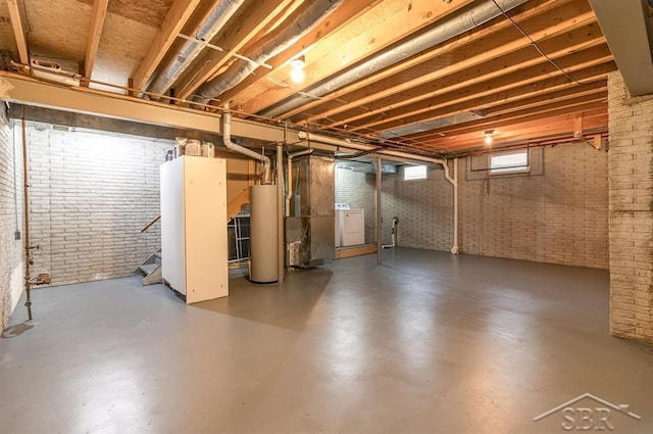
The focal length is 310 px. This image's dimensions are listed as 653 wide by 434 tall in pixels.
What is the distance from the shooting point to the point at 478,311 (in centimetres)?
343

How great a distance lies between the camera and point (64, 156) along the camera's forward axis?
4.73 m

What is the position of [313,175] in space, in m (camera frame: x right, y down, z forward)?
(-0.23, -0.77, 5.62)

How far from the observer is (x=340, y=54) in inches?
110

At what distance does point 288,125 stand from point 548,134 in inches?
188

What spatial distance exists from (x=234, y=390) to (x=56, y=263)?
14.6 ft

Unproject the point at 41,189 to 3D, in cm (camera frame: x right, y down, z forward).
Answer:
(-423, -41, 454)

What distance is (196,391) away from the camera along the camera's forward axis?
77.9 inches

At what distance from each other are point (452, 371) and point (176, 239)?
11.7ft

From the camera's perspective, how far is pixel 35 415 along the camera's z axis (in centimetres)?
176

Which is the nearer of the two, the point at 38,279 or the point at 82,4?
the point at 82,4

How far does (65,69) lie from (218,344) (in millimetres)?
3133

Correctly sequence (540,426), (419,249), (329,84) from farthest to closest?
(419,249), (329,84), (540,426)

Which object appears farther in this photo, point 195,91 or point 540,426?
point 195,91

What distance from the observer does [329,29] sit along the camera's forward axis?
2.28 m

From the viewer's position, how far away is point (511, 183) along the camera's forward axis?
6.96 metres

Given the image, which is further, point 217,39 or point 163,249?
point 163,249

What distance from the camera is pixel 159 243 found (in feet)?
18.6

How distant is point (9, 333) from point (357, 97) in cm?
436

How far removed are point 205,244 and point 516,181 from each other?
6.63 m

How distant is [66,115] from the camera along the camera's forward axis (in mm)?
3604

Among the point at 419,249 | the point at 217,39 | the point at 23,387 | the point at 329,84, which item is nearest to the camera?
the point at 23,387

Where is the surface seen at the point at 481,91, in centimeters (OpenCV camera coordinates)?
(178, -145, 353)
